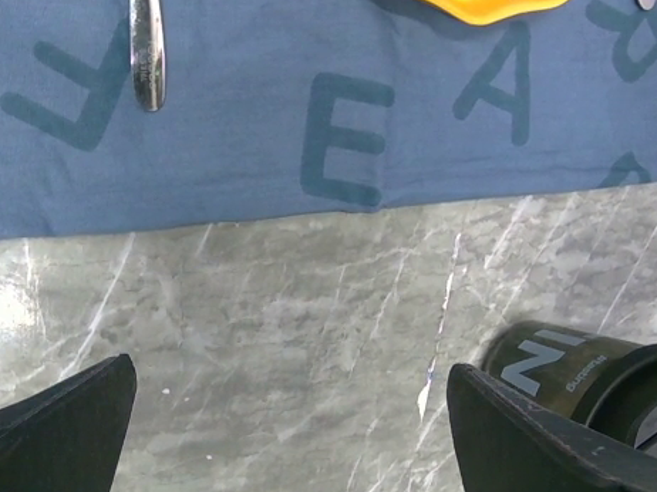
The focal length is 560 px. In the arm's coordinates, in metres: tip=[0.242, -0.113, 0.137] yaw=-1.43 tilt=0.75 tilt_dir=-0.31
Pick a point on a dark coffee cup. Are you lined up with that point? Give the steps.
Dark coffee cup: at (656, 398)
Where the gripper would land if lowered straight down: (199, 286)
Error right in the picture ~ 0.175 m
Error up in the picture ~ -0.040 m
Picture right, in the arm's axes = (cos(yaw), sin(yaw)) = (cos(-1.43), sin(-1.43)) = (0.140, -0.990)
Picture up, in the arm's axes = (-sin(yaw), cos(yaw)) = (0.990, 0.140)
Move = error right * picture right + error up * picture up = 0.175 * (0.140, -0.990) + (-0.040) * (0.990, 0.140) = (-0.015, -0.179) m
Target = tip + move = (0.242, -0.113) + (-0.015, -0.179) = (0.227, -0.292) m
Length of the move = sqrt((-0.015)**2 + (-0.179)**2) = 0.180 m
Lined up (within 0.02 m)? 0.180 >= 0.02, so no
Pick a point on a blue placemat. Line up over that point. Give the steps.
Blue placemat: at (327, 93)
Where the gripper would land if lowered straight down: (199, 286)
Error right in the picture ~ 0.061 m
Error up in the picture ~ 0.089 m
Picture right, in the arm's axes = (cos(yaw), sin(yaw)) = (cos(-1.43), sin(-1.43)) = (0.140, -0.990)
Picture up, in the arm's axes = (-sin(yaw), cos(yaw)) = (0.990, 0.140)
Move = error right * picture right + error up * picture up = 0.061 * (0.140, -0.990) + 0.089 * (0.990, 0.140) = (0.097, -0.048) m
Target = tip + move = (0.242, -0.113) + (0.097, -0.048) = (0.339, -0.161) m
Length of the move = sqrt(0.097**2 + (-0.048)**2) = 0.108 m
Lined up before the move (within 0.02 m)? 0.108 >= 0.02, so no
